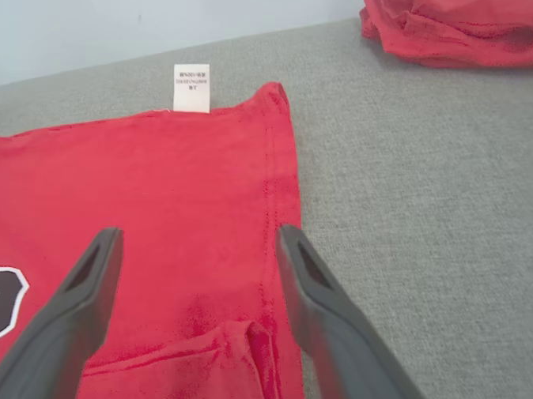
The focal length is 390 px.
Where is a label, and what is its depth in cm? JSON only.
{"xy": [192, 94], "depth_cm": 27.3}
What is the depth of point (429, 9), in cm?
25.9
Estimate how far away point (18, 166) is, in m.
0.282
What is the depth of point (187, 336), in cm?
17.2
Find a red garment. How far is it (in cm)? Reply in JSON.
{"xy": [455, 13], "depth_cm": 25.6}
